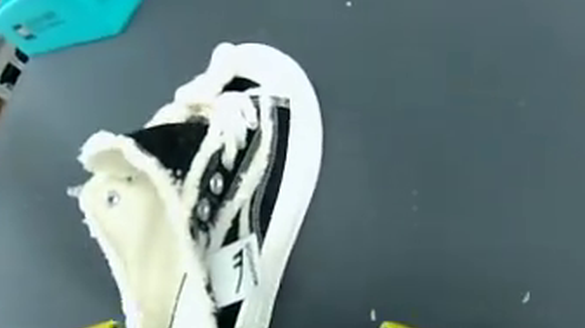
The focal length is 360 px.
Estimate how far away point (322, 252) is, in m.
0.23
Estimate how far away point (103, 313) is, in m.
0.30
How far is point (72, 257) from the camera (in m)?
0.35
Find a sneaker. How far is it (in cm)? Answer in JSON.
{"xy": [195, 200], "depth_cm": 16.6}
